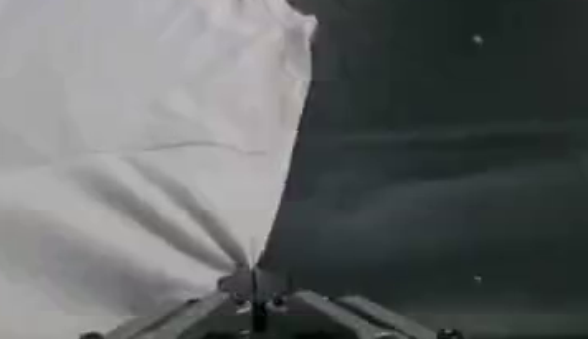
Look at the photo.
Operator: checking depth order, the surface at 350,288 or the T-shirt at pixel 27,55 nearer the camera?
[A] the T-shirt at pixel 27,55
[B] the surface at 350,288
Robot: B
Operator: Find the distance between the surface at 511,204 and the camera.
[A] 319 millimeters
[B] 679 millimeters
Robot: A
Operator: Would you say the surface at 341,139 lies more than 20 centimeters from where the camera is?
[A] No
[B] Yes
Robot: B
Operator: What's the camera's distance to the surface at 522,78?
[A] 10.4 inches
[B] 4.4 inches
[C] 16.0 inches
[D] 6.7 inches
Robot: C
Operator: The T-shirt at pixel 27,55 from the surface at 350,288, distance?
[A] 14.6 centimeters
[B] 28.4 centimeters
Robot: B
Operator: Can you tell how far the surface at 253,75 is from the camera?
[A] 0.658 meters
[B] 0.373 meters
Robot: B
